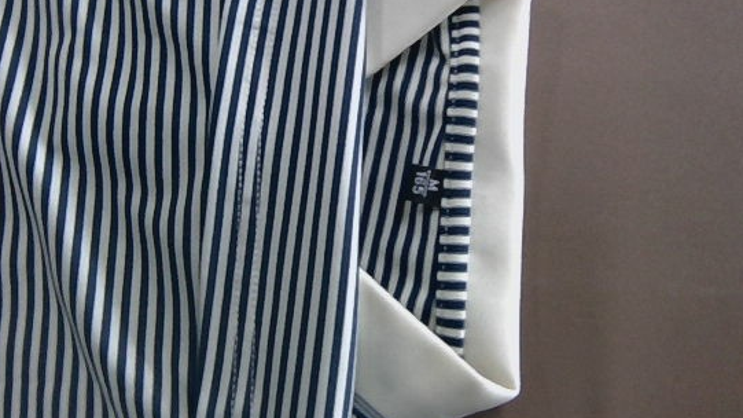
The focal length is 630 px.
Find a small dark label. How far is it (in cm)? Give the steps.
Position in the image: (423, 183)
Endpoints: (404, 182), (441, 189)
Apparent span = √((441 - 404)² + (189 - 182)²) = 38 px
Physical span ≈ 1.4 cm
Distance from the camera = focal length · physical span / apparent span = 630 · 1.4 / 38 = 23.2 cm
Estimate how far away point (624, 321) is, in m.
0.23
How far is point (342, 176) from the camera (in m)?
0.22
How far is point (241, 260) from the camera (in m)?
0.23
